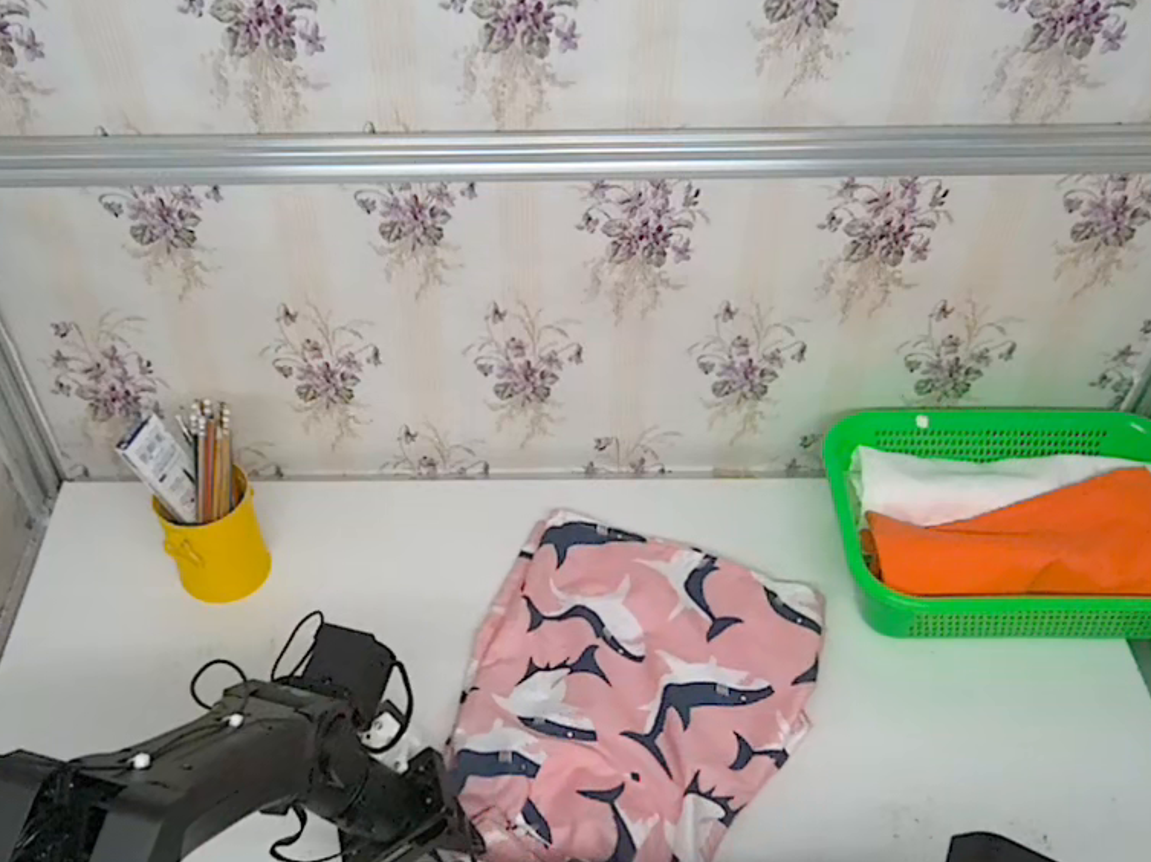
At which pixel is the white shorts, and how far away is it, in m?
(896, 492), 1.119 m
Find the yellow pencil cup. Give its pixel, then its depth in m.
(225, 560), 1.062 m
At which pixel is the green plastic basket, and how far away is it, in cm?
(898, 615), 102.8 cm
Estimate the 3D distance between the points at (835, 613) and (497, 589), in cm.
34.0
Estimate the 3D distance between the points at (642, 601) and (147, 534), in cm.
47.7
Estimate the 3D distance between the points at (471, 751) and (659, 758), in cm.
16.6
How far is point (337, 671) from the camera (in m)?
0.79
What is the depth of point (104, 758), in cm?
55.2
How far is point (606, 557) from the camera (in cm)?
114.3
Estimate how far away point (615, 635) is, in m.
1.08
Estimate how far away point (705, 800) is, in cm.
95.3
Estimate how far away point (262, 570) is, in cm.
114.3
